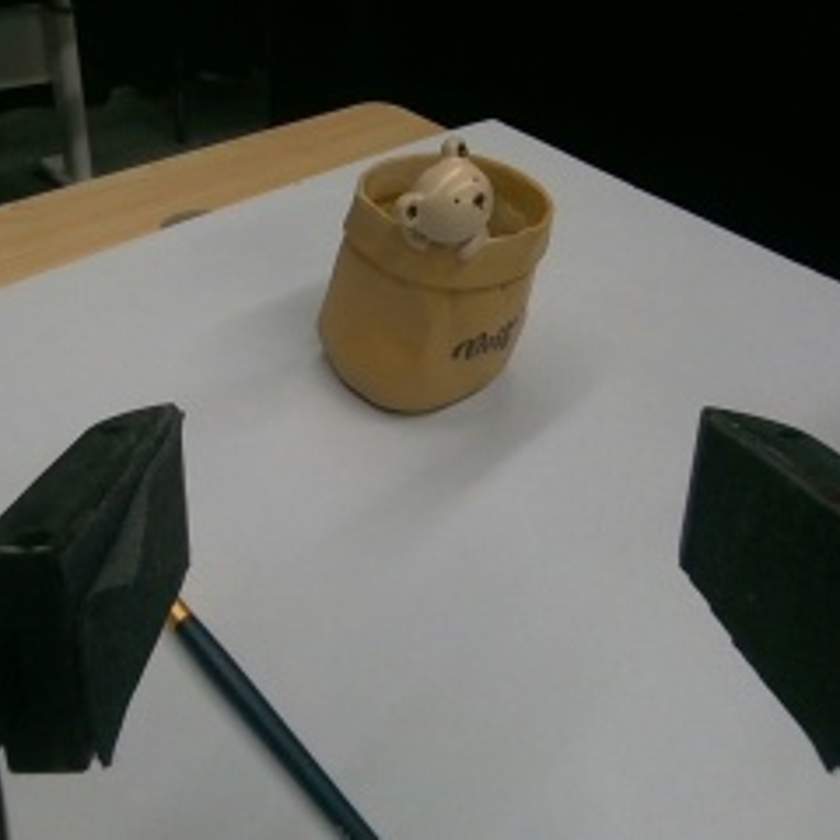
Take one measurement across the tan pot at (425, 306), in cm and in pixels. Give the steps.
Real size ≈ 7.3 cm
Opposite edges: (338, 255), (523, 309)
Apparent size = √((523 − 338)² + (309 − 255)²) = 193 px
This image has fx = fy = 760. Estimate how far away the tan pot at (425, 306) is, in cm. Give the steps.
Distance from the camera = focal length × real size / apparent size = 760 × 7.3 / 193 = 28.7 cm
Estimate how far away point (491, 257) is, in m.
0.262
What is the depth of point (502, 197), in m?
0.303
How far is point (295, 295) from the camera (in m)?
0.355
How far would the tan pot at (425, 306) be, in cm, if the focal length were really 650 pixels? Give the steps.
Distance from the camera = focal length × real size / apparent size = 650 × 7.3 / 193 = 24.6 cm
